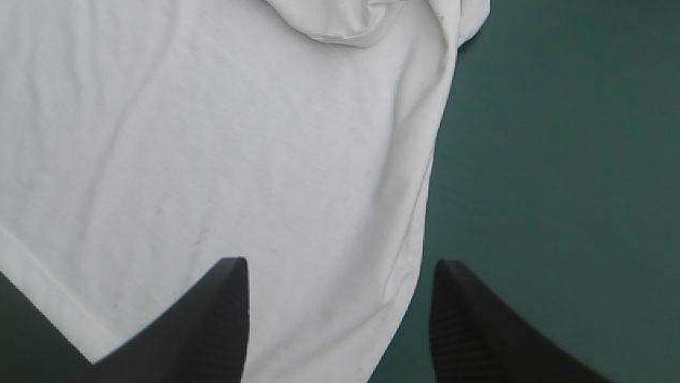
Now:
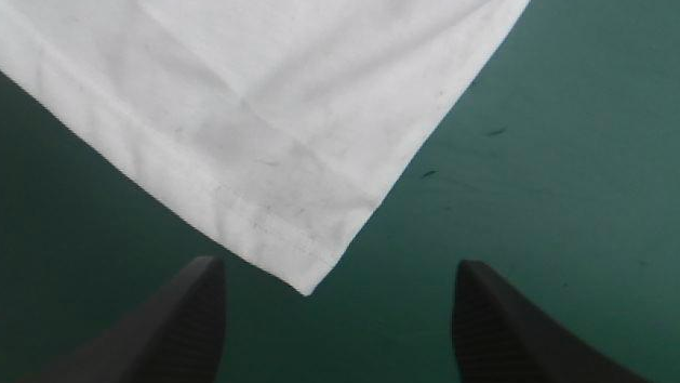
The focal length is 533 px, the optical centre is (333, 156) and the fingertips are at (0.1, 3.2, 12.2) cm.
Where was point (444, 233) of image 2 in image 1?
out of view
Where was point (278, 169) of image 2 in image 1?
out of view
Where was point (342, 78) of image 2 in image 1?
[297, 363]
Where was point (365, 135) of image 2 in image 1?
out of view
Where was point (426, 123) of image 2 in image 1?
out of view
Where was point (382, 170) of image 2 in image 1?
out of view
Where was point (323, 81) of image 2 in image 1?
[285, 366]
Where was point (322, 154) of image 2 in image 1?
out of view
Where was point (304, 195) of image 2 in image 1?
out of view
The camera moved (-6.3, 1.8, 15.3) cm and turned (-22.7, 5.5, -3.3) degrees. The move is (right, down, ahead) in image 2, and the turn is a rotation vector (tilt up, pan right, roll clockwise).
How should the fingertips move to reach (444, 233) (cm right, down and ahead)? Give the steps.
Match in image 1: out of view, so can't triangulate
Estimated depth: about 22.4 cm
Right of the camera = (x - centre x) * depth / focal length = (444 - 333) * 22.4 / 533 = 4.7 cm
Down from the camera = (y - centre y) * depth / focal length = (233 - 156) * 22.4 / 533 = 3.2 cm
Offset = (right, down, depth) - fingertips = (4.7, 3.2, 22.4) - (0.1, 3.2, 12.2) = (4.6, 0.0, 10.2) cm
If I closed now, would that point be between the fingertips? no
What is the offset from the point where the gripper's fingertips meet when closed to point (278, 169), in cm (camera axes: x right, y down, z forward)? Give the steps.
Match in image 1: out of view, so can't triangulate
Estimated depth: about 20.9 cm
Right of the camera = (x - centre x) * depth / focal length = (278 - 333) * 20.9 / 533 = -2.2 cm
Down from the camera = (y - centre y) * depth / focal length = (169 - 156) * 20.9 / 533 = 0.5 cm
Offset = (right, down, depth) - fingertips = (-2.2, 0.5, 20.9) - (0.1, 3.2, 12.2) = (-2.3, -2.7, 8.7) cm
If I closed now, would that point be between the fingertips? no
